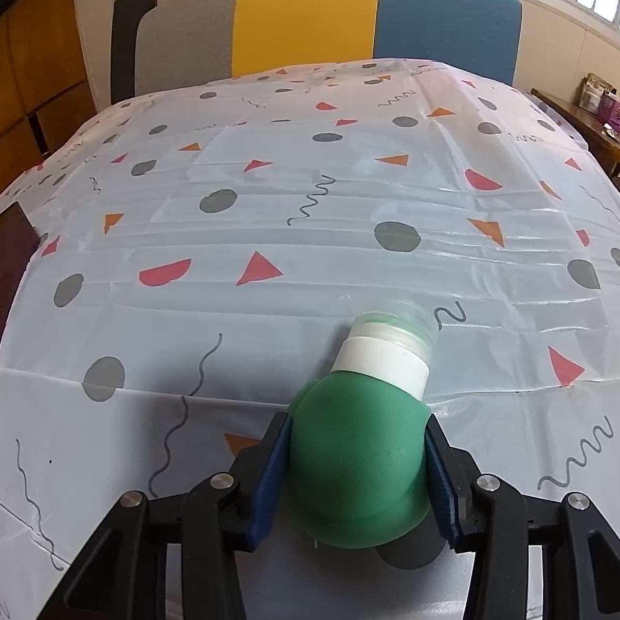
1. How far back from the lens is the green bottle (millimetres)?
89 mm
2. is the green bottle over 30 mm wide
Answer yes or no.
yes
